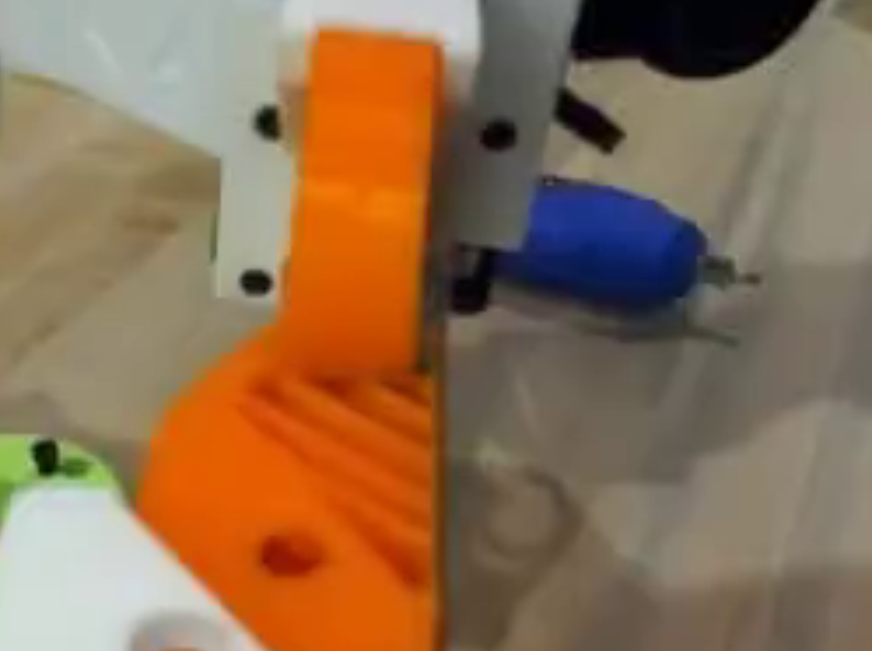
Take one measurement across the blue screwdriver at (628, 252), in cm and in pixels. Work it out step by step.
Actual size ~ 4.6 cm
Endpoints: (613, 310), (643, 199)
Size in the image = sqrt((643 - 613)**2 + (310 - 199)**2) = 115 px
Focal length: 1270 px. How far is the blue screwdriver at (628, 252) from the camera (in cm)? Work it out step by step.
Depth = focal length * actual size / size in the image = 1270 * 4.6 / 115 = 50.8 cm
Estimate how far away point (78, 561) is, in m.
0.143
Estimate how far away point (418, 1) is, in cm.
20.9
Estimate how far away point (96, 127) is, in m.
0.664
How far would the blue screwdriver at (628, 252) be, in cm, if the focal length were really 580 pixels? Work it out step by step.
Depth = focal length * actual size / size in the image = 580 * 4.6 / 115 = 23.2 cm
